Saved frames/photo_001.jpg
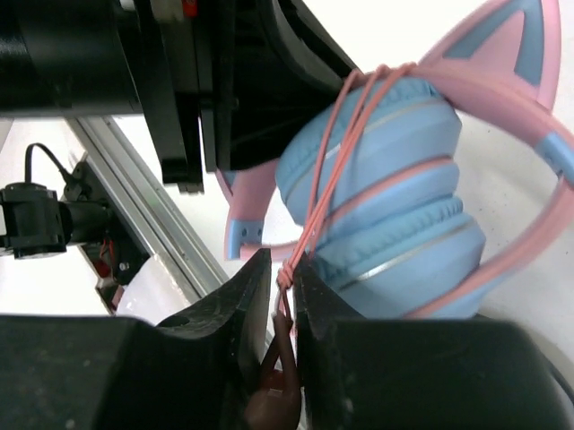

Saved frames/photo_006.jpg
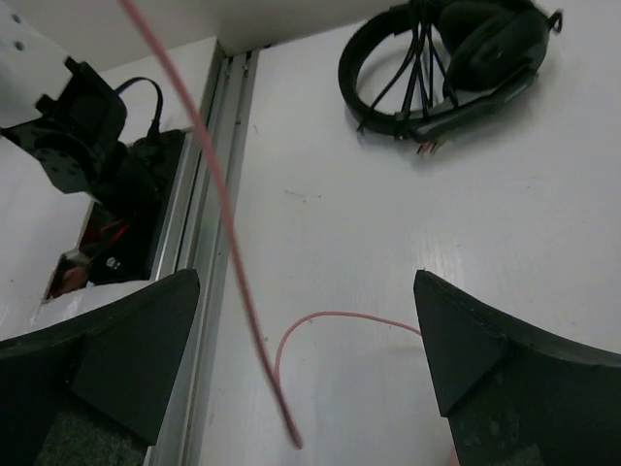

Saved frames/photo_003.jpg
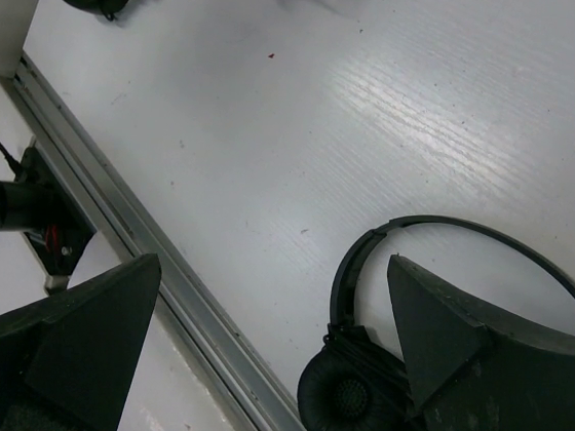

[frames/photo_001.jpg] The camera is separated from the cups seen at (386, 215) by 136 millimeters.
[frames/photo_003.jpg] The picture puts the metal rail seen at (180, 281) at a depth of 395 millimeters.
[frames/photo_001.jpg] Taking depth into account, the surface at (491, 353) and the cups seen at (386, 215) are 106 millimeters apart.
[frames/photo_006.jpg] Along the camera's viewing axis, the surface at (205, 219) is 404 millimeters out.
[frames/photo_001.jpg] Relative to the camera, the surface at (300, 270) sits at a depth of 115 millimeters.
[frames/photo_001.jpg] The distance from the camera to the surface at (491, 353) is 32 millimeters.
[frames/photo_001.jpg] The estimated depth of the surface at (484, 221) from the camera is 294 millimeters.
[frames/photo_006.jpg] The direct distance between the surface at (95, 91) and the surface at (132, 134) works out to 191 millimeters.
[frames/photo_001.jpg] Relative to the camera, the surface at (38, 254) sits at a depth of 404 millimeters.
